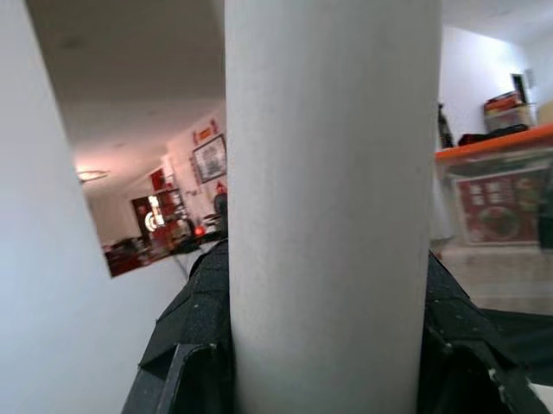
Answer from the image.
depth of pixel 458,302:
6.8 centimeters
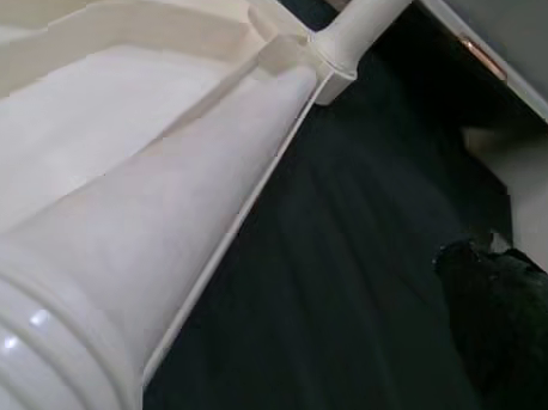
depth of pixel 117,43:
25.7 centimeters
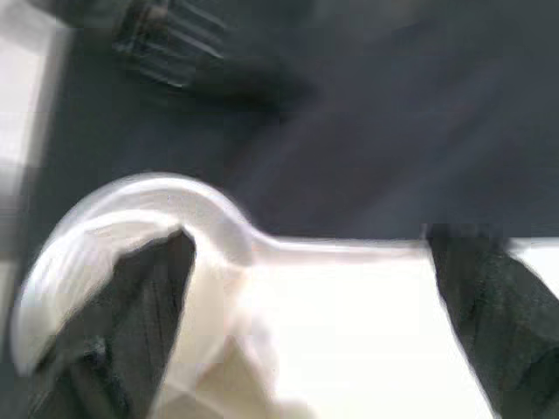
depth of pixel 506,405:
6.9 centimeters
